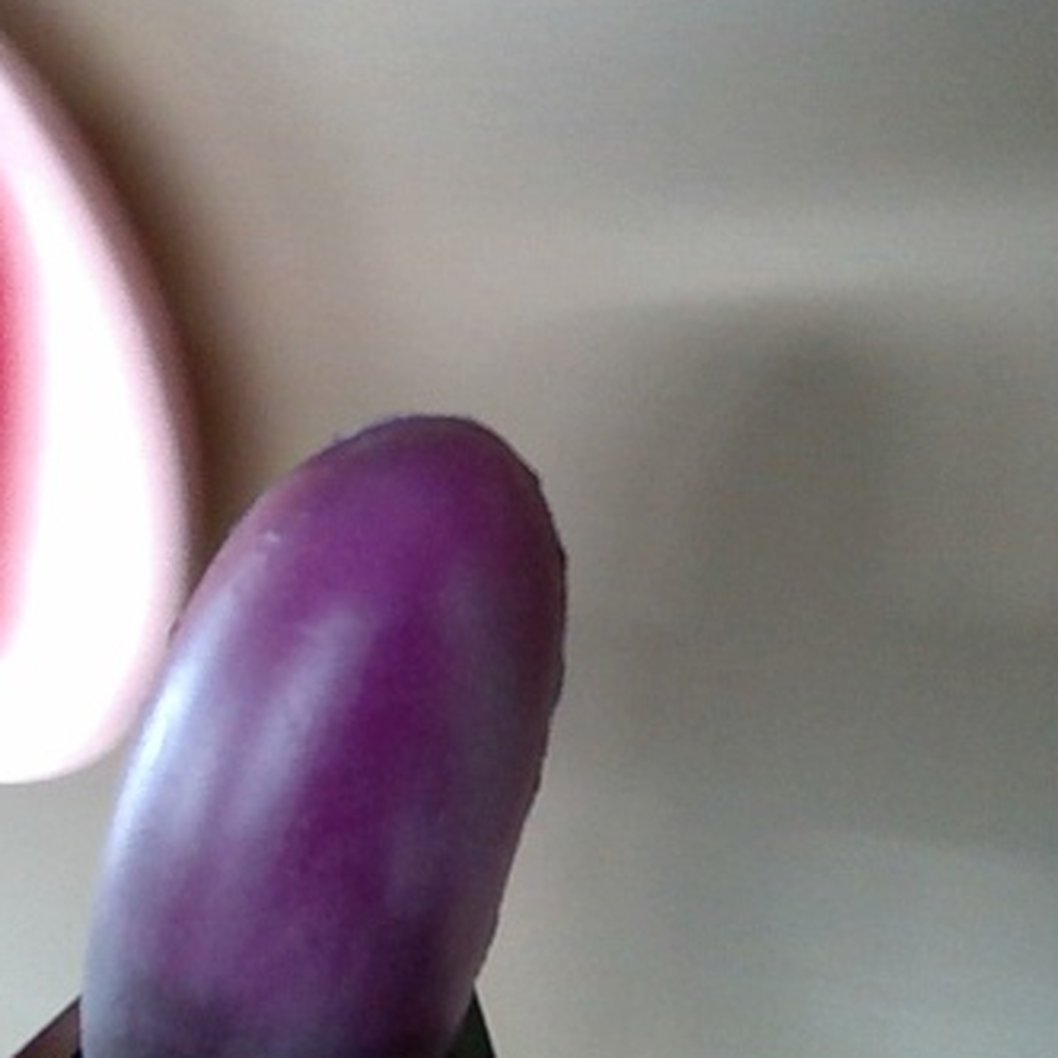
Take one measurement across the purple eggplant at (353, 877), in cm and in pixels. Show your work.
True size ≈ 3.4 cm
Edges: (115, 815), (494, 915)
Size in the image = √((494 − 115)² + (915 − 815)²) = 392 px
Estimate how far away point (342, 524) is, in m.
0.100
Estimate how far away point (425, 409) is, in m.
0.208
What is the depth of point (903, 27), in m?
0.148
